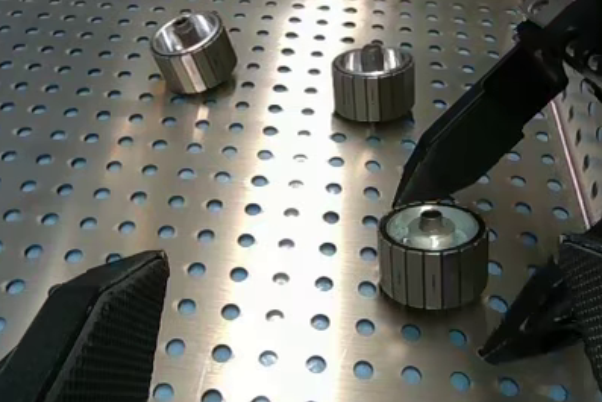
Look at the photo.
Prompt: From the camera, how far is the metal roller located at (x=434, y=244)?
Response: Approximately 20 centimeters.

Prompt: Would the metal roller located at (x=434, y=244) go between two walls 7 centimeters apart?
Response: Yes.

